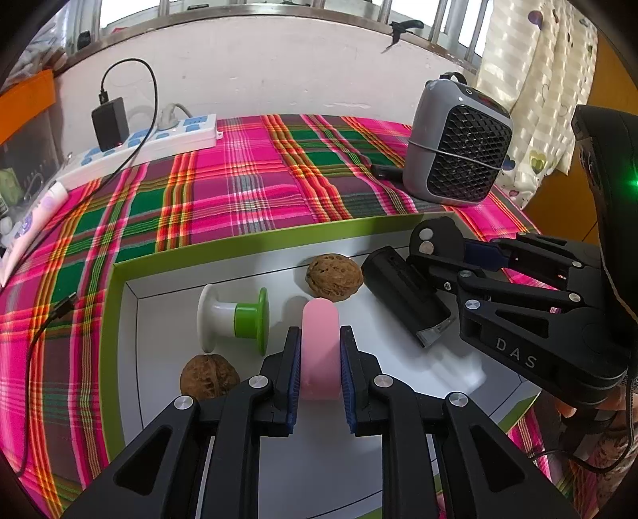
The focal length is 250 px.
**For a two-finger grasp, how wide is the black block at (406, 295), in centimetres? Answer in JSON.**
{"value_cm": 2.9}

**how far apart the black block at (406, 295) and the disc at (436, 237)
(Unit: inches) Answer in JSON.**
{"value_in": 2.0}

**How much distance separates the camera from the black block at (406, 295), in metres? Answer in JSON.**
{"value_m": 0.135}

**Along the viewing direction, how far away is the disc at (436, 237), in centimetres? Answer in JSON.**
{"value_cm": 15.2}

